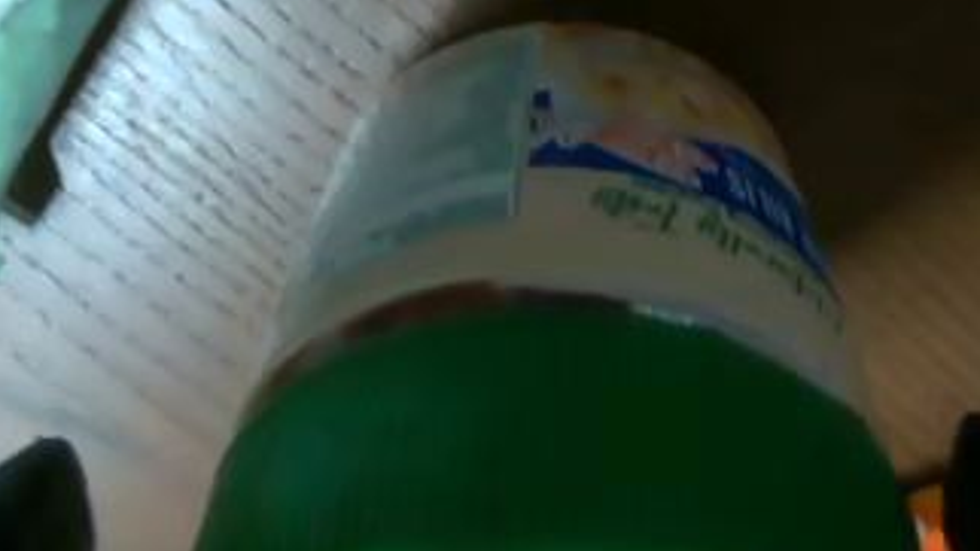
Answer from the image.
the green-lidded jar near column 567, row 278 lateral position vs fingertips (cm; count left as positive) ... -0.6
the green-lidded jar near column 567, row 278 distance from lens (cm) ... 8.1
